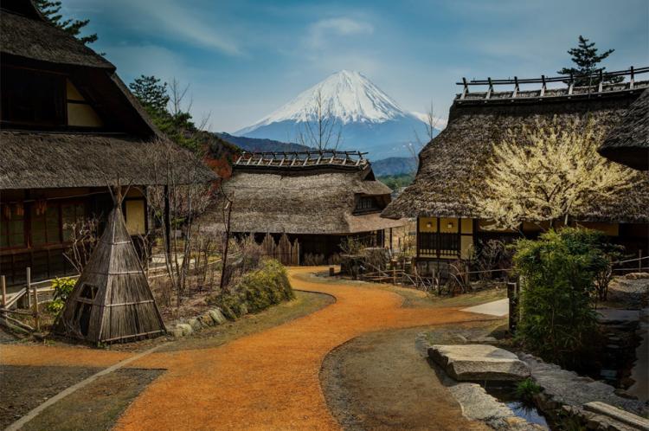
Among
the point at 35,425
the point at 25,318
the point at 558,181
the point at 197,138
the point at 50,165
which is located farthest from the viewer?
the point at 197,138

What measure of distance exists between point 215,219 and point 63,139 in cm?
1603

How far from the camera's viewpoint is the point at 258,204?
3247cm

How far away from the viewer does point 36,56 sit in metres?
16.2

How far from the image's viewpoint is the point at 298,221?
3056 centimetres

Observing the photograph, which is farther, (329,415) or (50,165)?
(50,165)

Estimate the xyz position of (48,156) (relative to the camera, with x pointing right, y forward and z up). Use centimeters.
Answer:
(-813, 1573, 175)

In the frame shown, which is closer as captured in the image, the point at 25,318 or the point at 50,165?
the point at 25,318

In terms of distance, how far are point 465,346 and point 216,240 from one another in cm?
1384

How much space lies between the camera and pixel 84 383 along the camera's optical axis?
29.6ft

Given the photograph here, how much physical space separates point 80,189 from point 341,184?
55.7ft

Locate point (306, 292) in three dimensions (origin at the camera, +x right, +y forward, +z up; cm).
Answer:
(-65, 1953, -281)

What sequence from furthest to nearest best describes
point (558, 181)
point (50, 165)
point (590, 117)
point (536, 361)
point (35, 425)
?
point (590, 117)
point (558, 181)
point (50, 165)
point (536, 361)
point (35, 425)

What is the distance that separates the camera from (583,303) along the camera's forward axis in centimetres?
968

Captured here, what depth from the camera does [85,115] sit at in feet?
61.9

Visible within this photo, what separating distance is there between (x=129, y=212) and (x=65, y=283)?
6540 millimetres

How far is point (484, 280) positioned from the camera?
1948cm

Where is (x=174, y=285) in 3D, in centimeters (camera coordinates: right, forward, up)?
(-421, 1494, -195)

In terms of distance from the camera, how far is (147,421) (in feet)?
24.7

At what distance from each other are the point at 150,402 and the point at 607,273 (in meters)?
11.0

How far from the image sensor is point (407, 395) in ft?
27.5

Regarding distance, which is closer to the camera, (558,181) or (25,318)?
(25,318)

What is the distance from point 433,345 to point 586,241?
3.96 metres
